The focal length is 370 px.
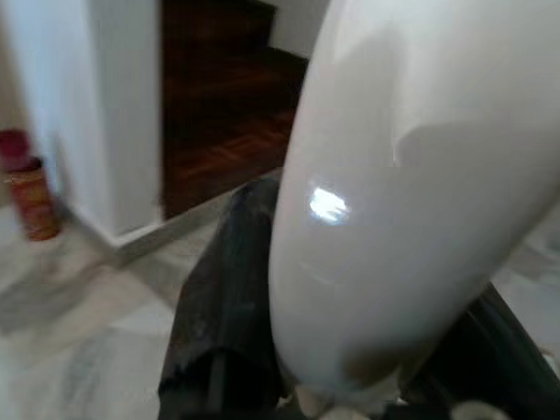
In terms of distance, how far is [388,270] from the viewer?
0.072m

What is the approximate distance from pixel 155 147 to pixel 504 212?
91.7 cm

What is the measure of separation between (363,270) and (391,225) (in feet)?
0.037

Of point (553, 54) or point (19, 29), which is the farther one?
point (19, 29)

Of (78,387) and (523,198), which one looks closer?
(523,198)

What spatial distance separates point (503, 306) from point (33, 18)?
1.021 metres

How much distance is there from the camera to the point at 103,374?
0.788m

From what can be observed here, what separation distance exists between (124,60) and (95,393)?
2.260 feet

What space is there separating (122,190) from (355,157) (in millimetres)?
913

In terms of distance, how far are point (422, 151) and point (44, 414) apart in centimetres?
92.5

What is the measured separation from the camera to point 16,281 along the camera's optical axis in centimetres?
91.1

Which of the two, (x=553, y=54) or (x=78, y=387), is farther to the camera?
(x=78, y=387)

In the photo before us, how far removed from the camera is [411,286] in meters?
0.072

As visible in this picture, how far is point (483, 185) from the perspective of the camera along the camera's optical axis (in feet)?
0.199

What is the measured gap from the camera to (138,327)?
2.860ft

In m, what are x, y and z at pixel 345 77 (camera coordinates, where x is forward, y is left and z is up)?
(0.065, -0.011, 0.023)

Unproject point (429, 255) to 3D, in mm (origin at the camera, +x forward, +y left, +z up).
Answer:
(68, -27, -8)

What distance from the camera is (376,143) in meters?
0.064

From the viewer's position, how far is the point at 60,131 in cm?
92.3

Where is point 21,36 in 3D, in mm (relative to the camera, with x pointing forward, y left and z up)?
(859, 603, 405)

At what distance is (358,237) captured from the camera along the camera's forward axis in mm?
71
